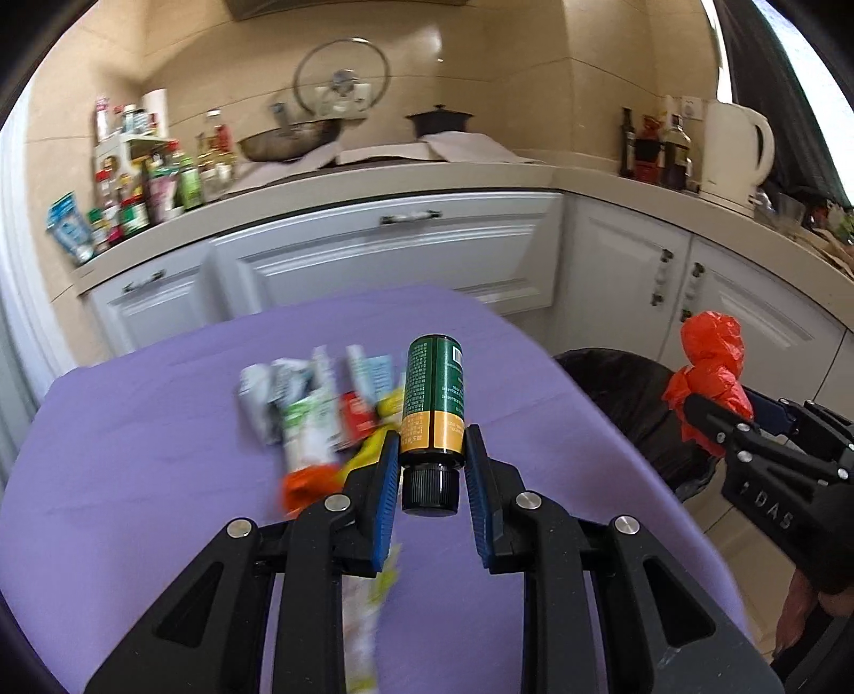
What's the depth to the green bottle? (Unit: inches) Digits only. 4.5
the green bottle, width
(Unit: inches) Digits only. 0.9
